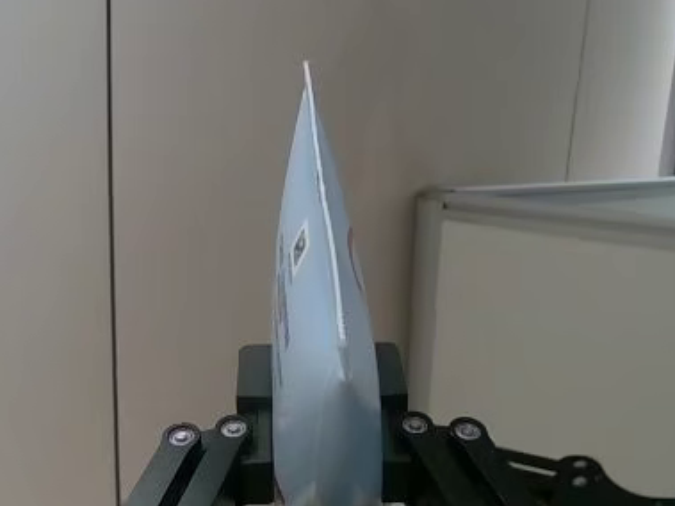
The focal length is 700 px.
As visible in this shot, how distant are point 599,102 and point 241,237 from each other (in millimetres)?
923

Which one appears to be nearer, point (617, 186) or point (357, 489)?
point (357, 489)

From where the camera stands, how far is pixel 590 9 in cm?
119.1

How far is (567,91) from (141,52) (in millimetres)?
858

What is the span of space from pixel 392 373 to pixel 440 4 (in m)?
0.738

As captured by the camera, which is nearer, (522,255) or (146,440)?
(146,440)

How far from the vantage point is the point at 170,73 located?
1.748 ft

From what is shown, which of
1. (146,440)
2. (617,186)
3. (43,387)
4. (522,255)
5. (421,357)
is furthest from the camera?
(617,186)

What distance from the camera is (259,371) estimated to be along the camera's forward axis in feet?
0.554

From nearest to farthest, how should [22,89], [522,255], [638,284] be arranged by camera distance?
[22,89] < [638,284] < [522,255]

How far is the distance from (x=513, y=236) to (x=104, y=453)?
0.479m

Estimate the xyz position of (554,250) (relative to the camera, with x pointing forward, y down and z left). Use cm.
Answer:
(74.9, -0.2, -22.6)

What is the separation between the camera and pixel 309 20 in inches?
25.61

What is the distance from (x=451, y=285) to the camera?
84.3 centimetres

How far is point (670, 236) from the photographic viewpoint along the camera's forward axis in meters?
0.664

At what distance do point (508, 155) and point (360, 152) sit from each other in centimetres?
37.7

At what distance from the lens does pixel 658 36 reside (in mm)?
1522

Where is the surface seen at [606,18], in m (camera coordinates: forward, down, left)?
(1.260, -0.406, -0.466)

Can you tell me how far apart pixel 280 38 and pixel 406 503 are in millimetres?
535

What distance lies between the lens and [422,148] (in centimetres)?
85.4

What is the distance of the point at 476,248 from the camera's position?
812 mm

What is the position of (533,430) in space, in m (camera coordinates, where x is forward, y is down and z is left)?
(0.796, 0.200, -0.220)

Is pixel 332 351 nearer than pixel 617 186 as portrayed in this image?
Yes
